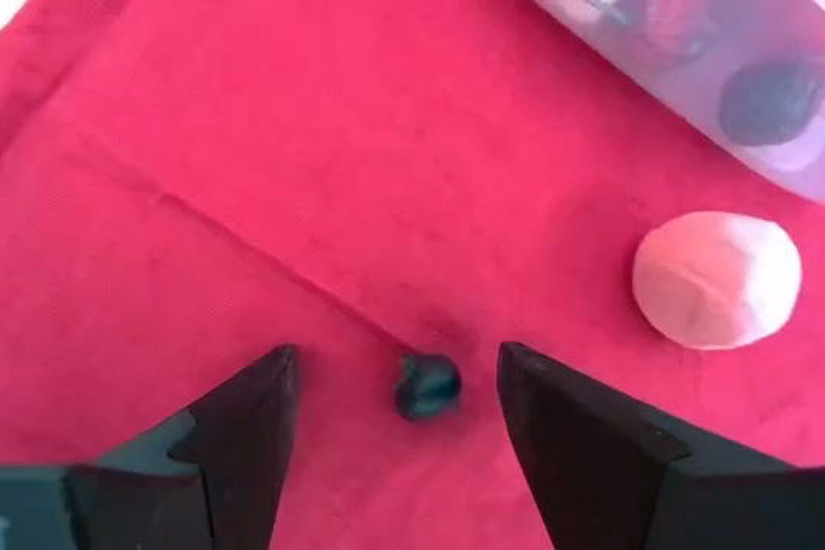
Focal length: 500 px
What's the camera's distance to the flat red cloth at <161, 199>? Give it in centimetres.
10

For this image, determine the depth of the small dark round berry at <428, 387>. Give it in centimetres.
11

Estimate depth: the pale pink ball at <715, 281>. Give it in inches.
4

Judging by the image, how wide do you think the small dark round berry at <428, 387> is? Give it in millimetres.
14

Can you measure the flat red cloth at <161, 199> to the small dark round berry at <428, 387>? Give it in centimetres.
7

